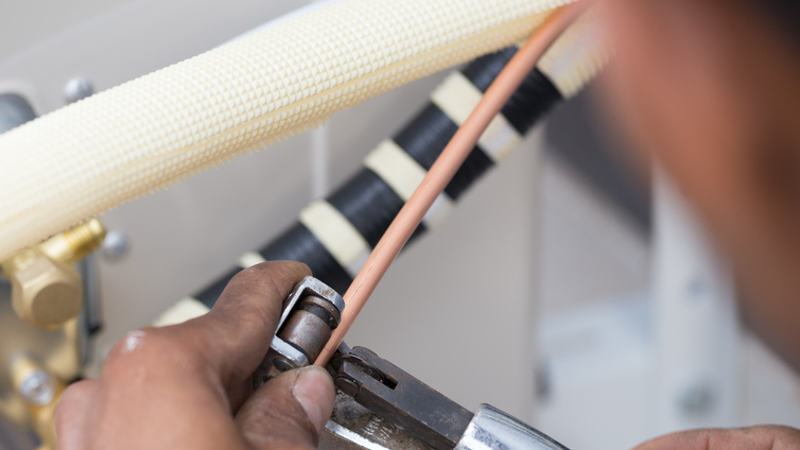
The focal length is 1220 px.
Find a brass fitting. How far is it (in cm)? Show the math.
Pixel: (52, 275)
Endpoints: (23, 318), (93, 218)
Apparent size = sqrt((93 - 23)**2 + (318 - 218)**2) = 122 px
Actual size ~ 4.1 cm
Depth = focal length * actual size / apparent size = 1220 * 4.1 / 122 = 41.0 cm
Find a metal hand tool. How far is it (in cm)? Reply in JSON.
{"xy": [452, 444], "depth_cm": 36.9}
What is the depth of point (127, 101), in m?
0.374
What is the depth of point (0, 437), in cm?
46.1
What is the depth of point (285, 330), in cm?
35.7
